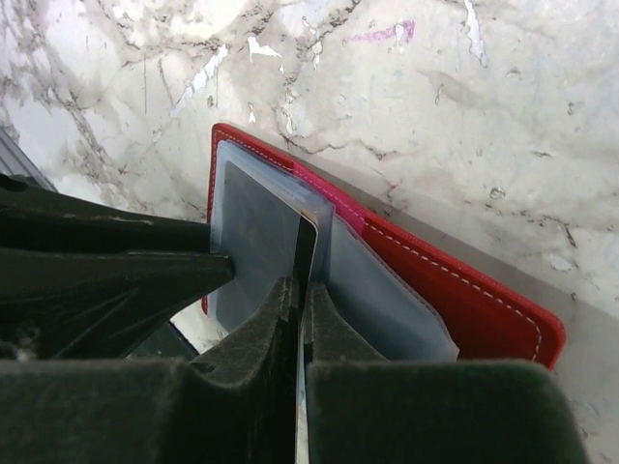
How far is the spot at <474, 295> from the spot at <509, 113>?
[A] 0.048m [B] 0.103m
-> [A] 0.048m
how much further back is the spot at <191, 243> compared to the spot at <458, 259>
[A] 0.057m [B] 0.037m
-> [A] 0.057m
How far does the spot at <474, 295> lie from the point of view of this shot?
[A] 0.112m [B] 0.023m [C] 0.039m [D] 0.066m
-> [A] 0.112m
Which is closest to the camera between the spot at <160, 284> and the spot at <509, 113>?
[A] the spot at <160, 284> [B] the spot at <509, 113>
-> [B] the spot at <509, 113>
How far does the camera sit from the spot at <544, 72>?
[A] 0.049m [B] 0.025m [C] 0.098m
-> [C] 0.098m
